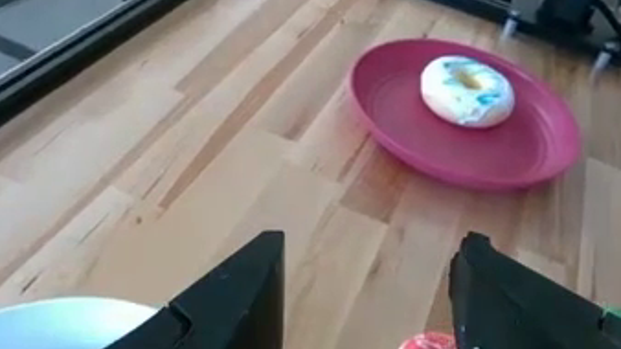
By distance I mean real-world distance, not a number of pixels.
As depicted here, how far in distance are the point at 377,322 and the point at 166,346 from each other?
309 millimetres

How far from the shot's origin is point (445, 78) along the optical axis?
519 mm

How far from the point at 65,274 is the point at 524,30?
0.563 metres

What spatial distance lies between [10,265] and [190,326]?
32.6 cm

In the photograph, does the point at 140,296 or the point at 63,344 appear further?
the point at 140,296

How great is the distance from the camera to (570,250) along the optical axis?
43.2 centimetres

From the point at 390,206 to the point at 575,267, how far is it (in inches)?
5.45

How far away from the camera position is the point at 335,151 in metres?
0.473

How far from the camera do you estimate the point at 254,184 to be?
0.432 metres

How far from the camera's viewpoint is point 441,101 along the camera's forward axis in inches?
20.22

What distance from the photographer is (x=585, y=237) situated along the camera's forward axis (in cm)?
44.5

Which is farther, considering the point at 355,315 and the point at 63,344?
the point at 355,315

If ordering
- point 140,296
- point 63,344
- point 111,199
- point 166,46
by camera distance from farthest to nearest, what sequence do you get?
point 166,46 → point 111,199 → point 140,296 → point 63,344

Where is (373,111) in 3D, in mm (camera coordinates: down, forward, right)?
(-56, 520, 56)

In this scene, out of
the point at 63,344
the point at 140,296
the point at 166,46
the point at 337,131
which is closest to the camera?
the point at 63,344

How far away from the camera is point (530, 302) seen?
7.8cm

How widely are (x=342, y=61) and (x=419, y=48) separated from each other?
3.04 inches

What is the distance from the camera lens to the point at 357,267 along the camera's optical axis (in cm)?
38.9

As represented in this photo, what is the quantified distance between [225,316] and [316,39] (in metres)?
0.553

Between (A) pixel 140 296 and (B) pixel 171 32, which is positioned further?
(B) pixel 171 32

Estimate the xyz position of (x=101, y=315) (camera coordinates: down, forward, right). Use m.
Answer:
(0.074, 0.319, -0.110)

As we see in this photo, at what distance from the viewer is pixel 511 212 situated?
453mm

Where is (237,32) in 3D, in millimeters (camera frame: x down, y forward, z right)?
(-141, 586, -71)
